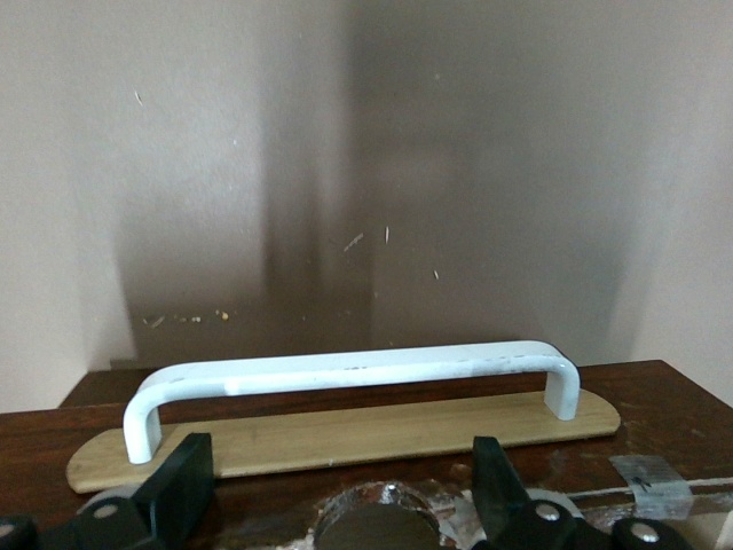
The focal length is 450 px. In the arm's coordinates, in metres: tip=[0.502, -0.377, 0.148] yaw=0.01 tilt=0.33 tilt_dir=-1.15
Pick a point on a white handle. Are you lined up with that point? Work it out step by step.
White handle: at (344, 370)
Spot straight below the gripper: (323, 286)
Error right in the picture ≈ 0.002 m
Error up in the picture ≈ 0.028 m, ignoring height (the point only appears below the landing spot because of the viewpoint)
Picture right, in the arm's axes = (cos(yaw), sin(yaw)) = (cos(0.01), sin(0.01)) = (1.000, 0.010)
Picture up, in the arm's axes = (-sin(yaw), cos(yaw)) = (-0.010, 1.000)
Move = error right × picture right + error up × picture up = 0.002 × (1.000, 0.010) + 0.028 × (-0.010, 1.000) = (0.002, 0.028) m
Target = tip + move = (0.502, -0.377) + (0.002, 0.028) = (0.504, -0.349) m
Length of the move = √(0.002² + 0.028²) = 0.028 m
Lined up (within 0.02 m)? 0.028 ≥ 0.02, so no
